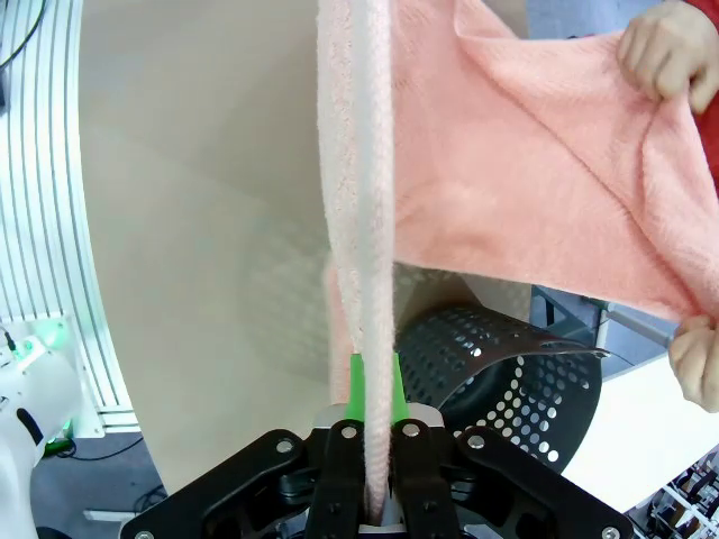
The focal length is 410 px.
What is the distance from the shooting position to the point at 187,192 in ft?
1.418

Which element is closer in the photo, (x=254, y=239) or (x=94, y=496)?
(x=254, y=239)

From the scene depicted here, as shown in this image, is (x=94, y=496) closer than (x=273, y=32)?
No

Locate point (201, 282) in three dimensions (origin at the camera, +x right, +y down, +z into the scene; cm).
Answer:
(-19.2, 0.6, 46.3)

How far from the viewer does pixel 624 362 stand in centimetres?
192.9

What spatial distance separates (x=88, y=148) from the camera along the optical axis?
0.387 meters

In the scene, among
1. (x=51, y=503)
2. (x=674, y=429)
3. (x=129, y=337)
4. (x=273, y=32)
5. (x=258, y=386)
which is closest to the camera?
(x=273, y=32)

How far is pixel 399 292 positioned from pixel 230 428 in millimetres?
301

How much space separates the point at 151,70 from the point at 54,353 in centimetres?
48.8

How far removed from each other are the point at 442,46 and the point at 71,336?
70.0cm

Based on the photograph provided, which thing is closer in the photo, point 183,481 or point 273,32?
point 273,32

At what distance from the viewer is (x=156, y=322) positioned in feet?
1.511

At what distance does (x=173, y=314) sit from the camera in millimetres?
464

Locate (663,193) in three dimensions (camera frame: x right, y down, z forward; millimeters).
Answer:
(298, -83, 315)

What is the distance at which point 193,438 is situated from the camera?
1.681 ft

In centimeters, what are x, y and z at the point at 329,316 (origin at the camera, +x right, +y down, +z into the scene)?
(-4.0, 4.9, 51.2)

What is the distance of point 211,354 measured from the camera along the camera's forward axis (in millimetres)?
489

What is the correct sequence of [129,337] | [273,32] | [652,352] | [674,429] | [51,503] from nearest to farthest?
1. [273,32]
2. [129,337]
3. [674,429]
4. [51,503]
5. [652,352]

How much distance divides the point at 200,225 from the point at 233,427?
0.923 ft

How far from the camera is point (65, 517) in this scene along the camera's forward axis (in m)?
1.427

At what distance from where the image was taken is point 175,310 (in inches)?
18.25

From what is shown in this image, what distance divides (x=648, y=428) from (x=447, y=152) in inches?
36.17

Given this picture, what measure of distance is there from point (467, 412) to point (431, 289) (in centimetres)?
21.2
